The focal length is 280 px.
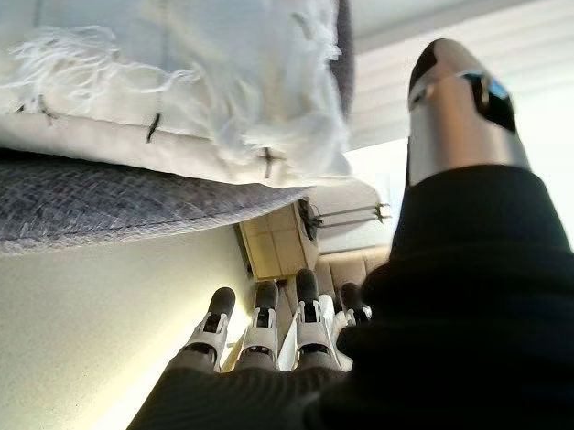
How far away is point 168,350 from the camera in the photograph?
0.977m

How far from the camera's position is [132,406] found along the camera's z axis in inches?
31.98

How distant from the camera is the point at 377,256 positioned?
175.0 cm

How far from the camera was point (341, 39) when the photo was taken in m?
0.529

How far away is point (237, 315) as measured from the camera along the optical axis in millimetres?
1401

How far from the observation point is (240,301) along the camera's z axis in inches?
57.01

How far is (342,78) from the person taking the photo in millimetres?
513

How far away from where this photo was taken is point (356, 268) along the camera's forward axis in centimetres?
176.3
